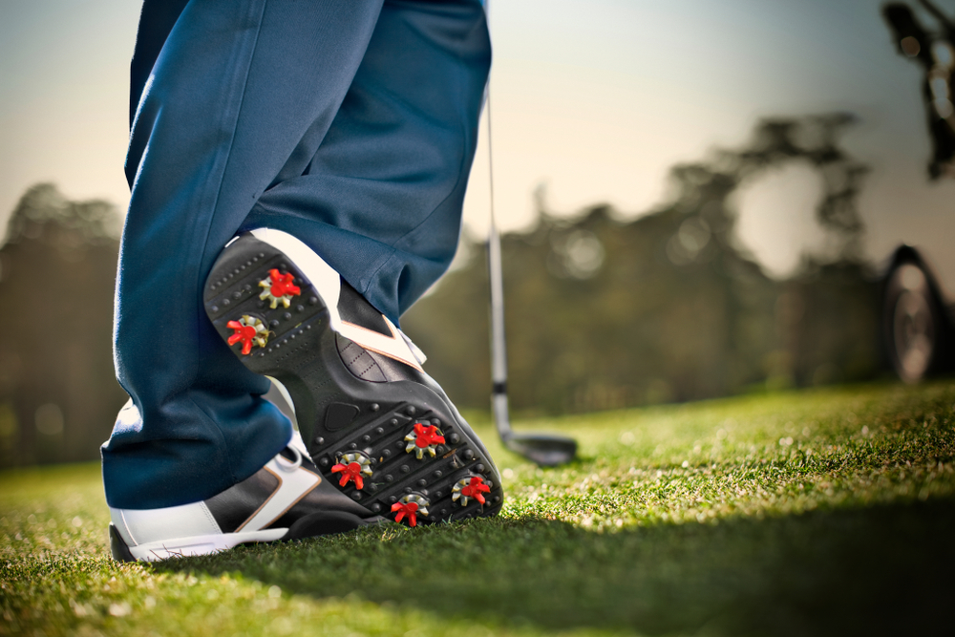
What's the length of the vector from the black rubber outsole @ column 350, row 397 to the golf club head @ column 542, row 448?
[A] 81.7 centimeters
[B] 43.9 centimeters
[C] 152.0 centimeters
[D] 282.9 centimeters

B

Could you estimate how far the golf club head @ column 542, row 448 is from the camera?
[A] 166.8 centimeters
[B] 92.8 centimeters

B

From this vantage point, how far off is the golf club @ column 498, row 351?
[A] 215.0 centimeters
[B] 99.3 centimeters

B

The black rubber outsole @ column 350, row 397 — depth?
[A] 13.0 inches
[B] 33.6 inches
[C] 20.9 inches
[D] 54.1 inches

C

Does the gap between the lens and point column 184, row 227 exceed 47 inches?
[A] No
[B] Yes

A

